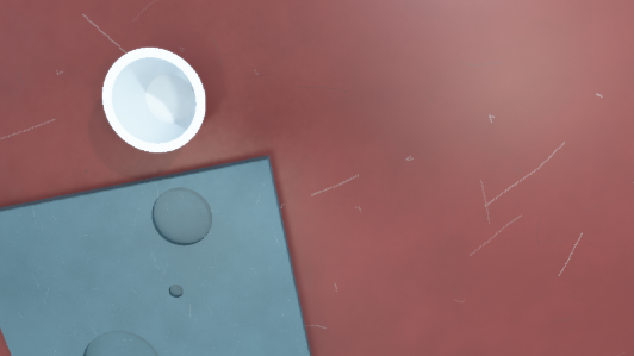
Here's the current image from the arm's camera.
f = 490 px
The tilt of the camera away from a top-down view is 11 degrees.
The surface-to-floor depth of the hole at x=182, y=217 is 0.004 m.
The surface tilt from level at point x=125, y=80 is 79 degrees.
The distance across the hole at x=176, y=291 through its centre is 0.008 m.
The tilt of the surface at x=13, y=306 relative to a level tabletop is 0 degrees.
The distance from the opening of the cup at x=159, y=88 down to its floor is 0.032 m.
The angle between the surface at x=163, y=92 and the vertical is 90 degrees.
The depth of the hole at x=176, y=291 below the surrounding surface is 0.003 m.
